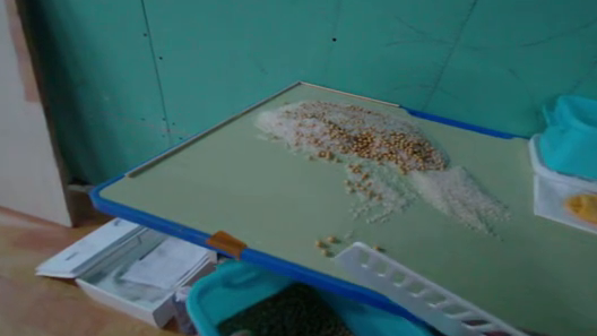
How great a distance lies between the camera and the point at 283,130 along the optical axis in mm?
505

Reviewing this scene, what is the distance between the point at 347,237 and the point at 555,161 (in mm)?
357

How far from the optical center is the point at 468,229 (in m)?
0.365

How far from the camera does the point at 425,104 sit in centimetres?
59.2

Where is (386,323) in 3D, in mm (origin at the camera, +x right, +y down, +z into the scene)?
(85, 191, 337)

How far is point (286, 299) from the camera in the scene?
422 mm

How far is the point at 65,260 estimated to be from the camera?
1.134 metres

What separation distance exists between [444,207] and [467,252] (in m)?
0.072

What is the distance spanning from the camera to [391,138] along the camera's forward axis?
0.488 m

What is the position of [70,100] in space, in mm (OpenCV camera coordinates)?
(-636, -264, 1111)

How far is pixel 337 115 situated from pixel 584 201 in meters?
0.367

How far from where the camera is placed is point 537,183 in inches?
17.10

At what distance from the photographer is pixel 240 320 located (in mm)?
402

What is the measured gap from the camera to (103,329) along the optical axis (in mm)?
1067

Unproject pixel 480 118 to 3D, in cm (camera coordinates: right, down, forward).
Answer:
(31.9, -11.4, 56.5)
